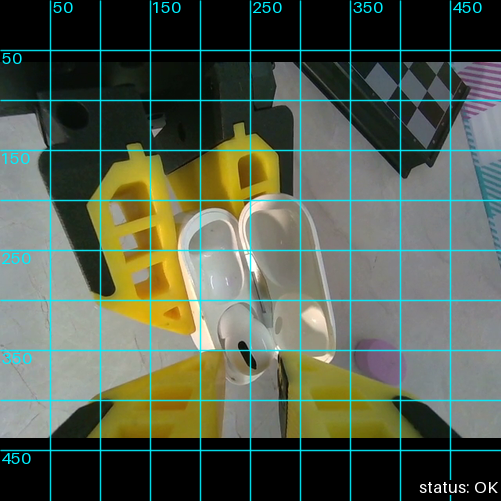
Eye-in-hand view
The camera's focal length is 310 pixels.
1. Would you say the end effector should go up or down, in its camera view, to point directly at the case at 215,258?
Up.
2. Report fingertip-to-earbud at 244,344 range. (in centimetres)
0.7 centimeters.
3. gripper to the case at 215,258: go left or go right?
Left.
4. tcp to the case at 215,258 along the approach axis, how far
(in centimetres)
1.8 centimeters.
